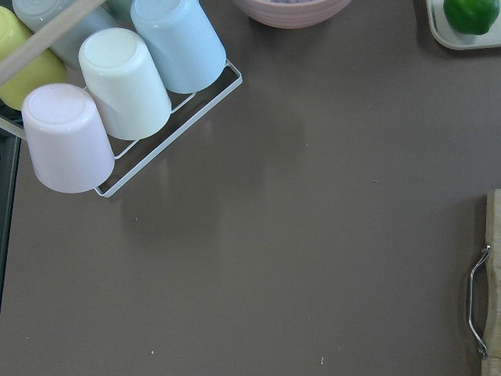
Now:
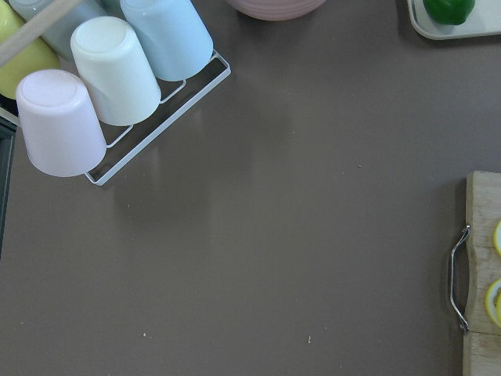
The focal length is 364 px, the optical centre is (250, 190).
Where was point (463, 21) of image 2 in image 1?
[487, 31]
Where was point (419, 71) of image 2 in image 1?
[439, 82]
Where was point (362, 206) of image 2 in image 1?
[377, 223]
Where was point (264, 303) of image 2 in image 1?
[276, 322]
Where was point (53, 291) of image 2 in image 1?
[59, 306]
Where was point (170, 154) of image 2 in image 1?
[179, 166]
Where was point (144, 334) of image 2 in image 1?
[152, 353]
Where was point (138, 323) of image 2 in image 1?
[146, 341]
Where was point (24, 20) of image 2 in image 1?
[31, 32]
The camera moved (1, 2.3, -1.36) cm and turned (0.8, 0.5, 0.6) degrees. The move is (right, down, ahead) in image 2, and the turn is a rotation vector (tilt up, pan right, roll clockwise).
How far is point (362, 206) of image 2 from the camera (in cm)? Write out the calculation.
Same point in image 1: (377, 223)
Lens distortion: small
With the camera's turn undone = (377, 223) rotated by (-0.8, -0.5, -0.6) degrees = (374, 227)
Shift in y = 227 - 206 = 21 px
Pixels from centre = 227 - 190 = 37 px
Depth = (focal length * move down - pixels from centre * move ahead) / shift = (364 * 2.3 - 37 * (-1.36)) / 21 = (837.2 - (-50.32)) / 21 = 887.52 / 21 = 42.3 cm
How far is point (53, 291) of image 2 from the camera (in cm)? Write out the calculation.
Same point in image 1: (59, 306)
Lens distortion: small
With the camera's turn undone = (59, 306) rotated by (-0.8, -0.5, -0.6) degrees = (55, 314)
Shift in y = 314 - 291 = 23 px
Pixels from centre = 314 - 190 = 124 px
Depth = (focal length * move down - pixels from centre * move ahead) / shift = (364 * 2.3 - 124 * (-1.36)) / 23 = (837.2 - (-168.64)) / 23 = 1005.84 / 23 = 43.7 cm
